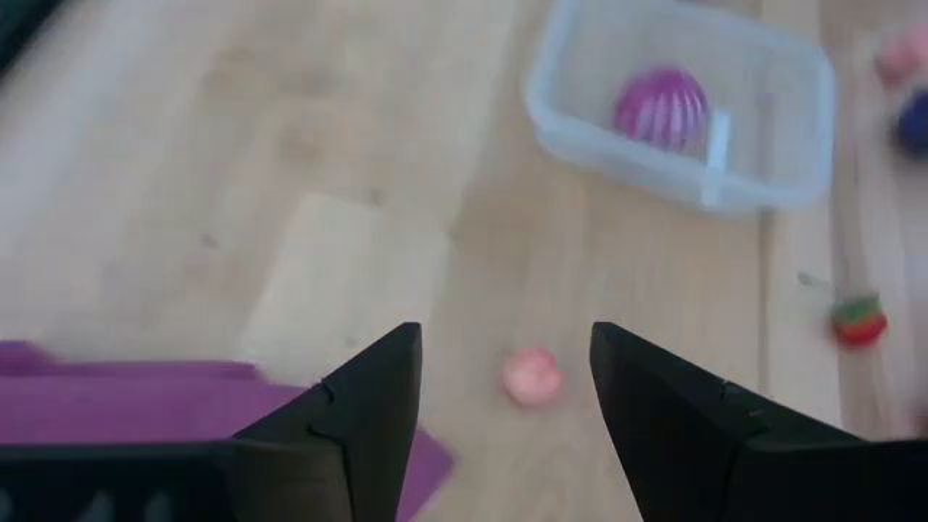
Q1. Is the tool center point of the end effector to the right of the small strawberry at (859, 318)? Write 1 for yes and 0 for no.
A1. 0

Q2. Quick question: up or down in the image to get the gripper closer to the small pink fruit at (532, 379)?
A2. down

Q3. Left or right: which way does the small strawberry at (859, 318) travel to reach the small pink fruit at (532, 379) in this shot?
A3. left

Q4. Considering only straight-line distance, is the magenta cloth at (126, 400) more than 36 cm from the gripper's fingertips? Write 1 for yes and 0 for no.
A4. 0

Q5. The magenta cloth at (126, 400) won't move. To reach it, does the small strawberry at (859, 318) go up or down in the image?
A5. down

